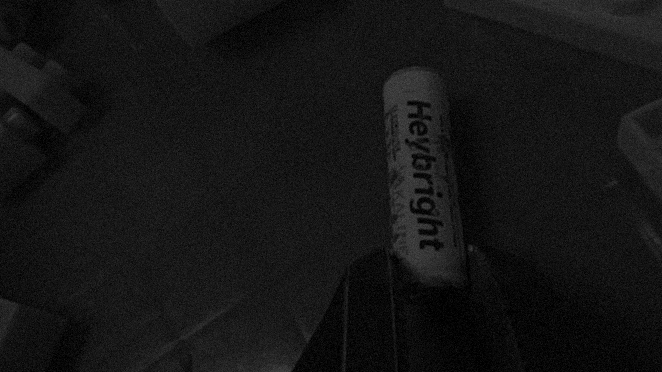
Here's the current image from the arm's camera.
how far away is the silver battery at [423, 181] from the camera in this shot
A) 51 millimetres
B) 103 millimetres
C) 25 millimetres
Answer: B) 103 millimetres
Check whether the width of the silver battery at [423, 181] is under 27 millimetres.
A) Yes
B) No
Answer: A) Yes
